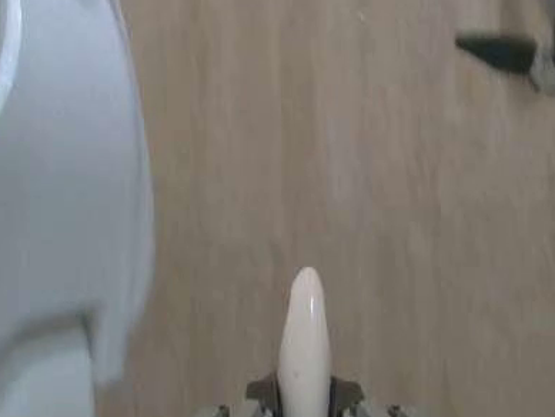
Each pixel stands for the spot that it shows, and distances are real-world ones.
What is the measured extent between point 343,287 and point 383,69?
0.177 metres

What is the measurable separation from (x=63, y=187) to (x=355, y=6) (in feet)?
1.187

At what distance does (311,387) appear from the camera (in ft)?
0.541

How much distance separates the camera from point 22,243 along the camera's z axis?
23.2 cm

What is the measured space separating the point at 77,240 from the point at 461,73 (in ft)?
1.244

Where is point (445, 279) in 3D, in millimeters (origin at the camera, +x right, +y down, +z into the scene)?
(167, 53, 449)

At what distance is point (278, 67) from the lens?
1.728ft

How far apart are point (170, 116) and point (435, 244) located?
32.5 centimetres

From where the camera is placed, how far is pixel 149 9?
23.17 inches

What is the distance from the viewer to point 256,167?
1.717 feet

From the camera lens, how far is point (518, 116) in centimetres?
44.3

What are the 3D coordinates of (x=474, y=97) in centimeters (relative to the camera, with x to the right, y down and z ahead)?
(19.6, -8.2, 45.8)

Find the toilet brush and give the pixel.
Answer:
[306,356]

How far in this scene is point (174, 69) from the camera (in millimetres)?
569

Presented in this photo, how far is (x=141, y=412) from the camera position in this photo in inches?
21.03
